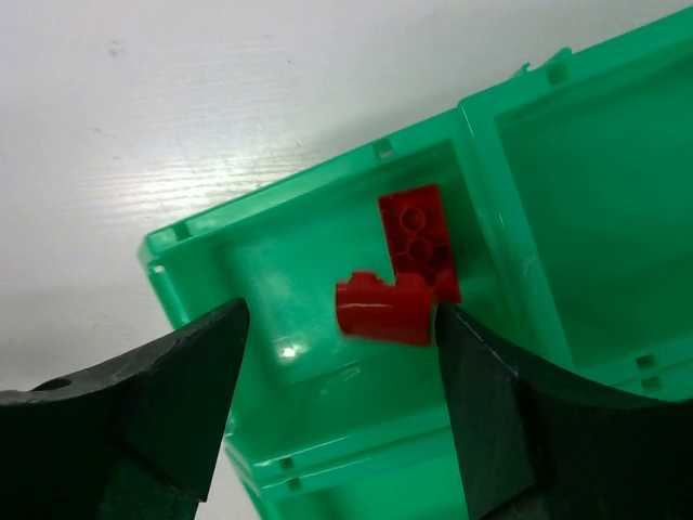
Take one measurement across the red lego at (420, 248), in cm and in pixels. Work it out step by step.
Physical size ≈ 3.0 cm
Edge pixels: (390, 255), (449, 242)
Apparent size = √((449 - 390)² + (255 - 242)²) = 60 px
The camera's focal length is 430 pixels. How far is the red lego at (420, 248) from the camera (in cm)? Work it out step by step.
Distance from the camera = focal length × physical size / apparent size = 430 × 3.0 / 60 = 21.5 cm
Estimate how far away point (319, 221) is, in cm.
23.9
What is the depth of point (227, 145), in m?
0.243
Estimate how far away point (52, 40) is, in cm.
24.3
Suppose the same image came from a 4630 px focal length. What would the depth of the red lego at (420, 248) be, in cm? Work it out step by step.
Distance from the camera = focal length × physical size / apparent size = 4630 × 3.0 / 60 = 231.5 cm
